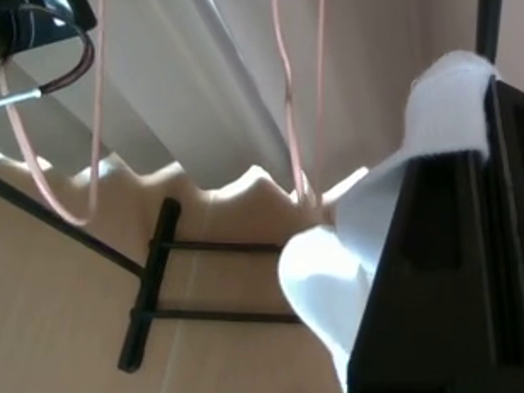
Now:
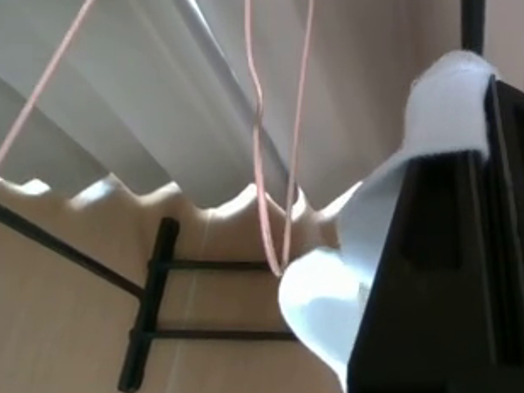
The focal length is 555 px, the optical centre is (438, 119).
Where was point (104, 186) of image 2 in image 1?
[106, 165]
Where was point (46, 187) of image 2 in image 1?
[48, 165]
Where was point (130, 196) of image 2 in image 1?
[132, 176]
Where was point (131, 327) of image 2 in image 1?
[132, 306]
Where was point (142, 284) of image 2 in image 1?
[142, 264]
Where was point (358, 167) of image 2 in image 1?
[361, 153]
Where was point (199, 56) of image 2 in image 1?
[206, 35]
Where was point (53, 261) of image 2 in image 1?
[54, 238]
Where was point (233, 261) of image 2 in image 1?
[235, 242]
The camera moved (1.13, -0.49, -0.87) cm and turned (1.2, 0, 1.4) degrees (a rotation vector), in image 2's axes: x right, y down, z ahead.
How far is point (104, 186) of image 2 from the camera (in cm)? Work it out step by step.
Match in image 1: (106, 165)
Lens distortion: small
Corrected for the turn = (106, 165) rotated by (-1.2, 0, -1.4) degrees = (107, 185)
Disparity in x = 107 - 104 = 3 px, too small to triangulate
Depth ≈ 152.1 cm
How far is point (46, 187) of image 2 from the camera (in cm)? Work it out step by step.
Match in image 1: (48, 165)
Lens distortion: too large to triangulate
Depth ≈ 151.4 cm
